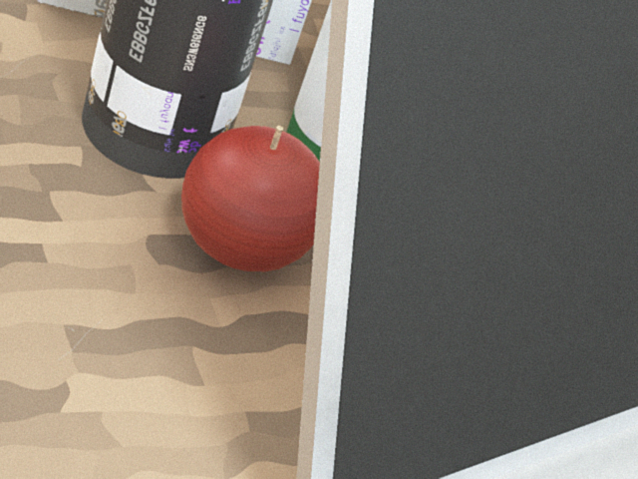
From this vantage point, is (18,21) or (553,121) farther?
(18,21)

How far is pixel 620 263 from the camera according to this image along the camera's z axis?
552 mm

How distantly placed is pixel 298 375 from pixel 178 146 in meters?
0.12

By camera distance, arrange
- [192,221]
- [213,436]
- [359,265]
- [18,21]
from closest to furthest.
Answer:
[359,265]
[213,436]
[192,221]
[18,21]

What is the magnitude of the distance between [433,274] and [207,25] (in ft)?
0.52

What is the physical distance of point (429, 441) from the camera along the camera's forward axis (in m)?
0.53

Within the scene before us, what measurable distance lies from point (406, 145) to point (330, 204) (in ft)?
0.10

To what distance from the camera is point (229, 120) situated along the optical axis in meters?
0.64

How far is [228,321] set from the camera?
0.59 meters

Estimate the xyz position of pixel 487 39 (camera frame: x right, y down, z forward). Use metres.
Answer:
(0.052, -0.062, 0.469)

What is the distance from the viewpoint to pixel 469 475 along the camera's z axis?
1.795 feet

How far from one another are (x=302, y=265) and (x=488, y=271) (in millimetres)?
135

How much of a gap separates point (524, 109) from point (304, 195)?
0.12 metres

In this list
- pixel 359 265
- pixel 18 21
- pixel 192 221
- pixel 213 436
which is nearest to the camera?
pixel 359 265

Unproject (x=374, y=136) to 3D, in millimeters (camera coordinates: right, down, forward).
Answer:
(17, -31, 456)

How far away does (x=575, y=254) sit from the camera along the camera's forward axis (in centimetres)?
53.4

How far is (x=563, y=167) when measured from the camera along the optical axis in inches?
20.18

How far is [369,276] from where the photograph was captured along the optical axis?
47.7 cm

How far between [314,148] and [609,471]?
7.66 inches

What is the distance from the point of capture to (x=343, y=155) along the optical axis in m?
0.45

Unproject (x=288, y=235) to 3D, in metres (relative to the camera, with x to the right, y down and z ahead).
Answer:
(-0.012, -0.002, 0.587)

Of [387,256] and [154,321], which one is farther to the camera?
[154,321]

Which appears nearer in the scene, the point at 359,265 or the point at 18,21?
the point at 359,265
